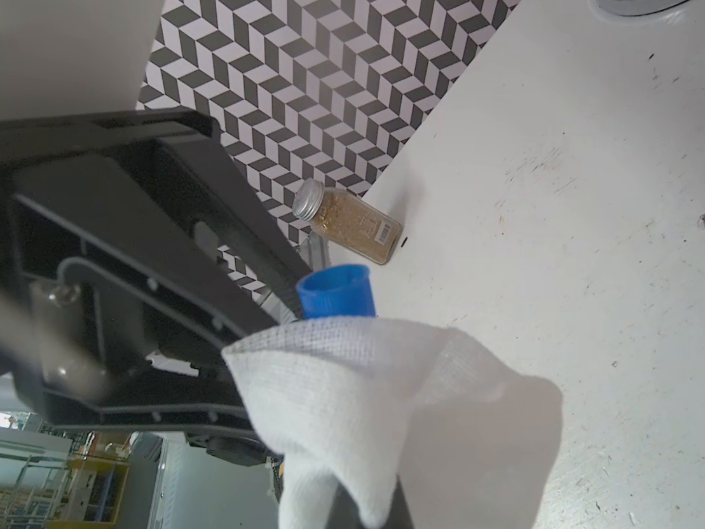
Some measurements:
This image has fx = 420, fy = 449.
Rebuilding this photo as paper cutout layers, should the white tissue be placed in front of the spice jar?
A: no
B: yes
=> B
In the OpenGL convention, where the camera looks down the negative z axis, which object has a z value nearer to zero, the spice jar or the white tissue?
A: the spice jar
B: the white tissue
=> B
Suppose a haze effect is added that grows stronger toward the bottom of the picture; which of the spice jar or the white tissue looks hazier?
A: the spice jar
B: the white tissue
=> B
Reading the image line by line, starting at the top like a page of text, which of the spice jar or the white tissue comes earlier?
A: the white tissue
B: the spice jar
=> B
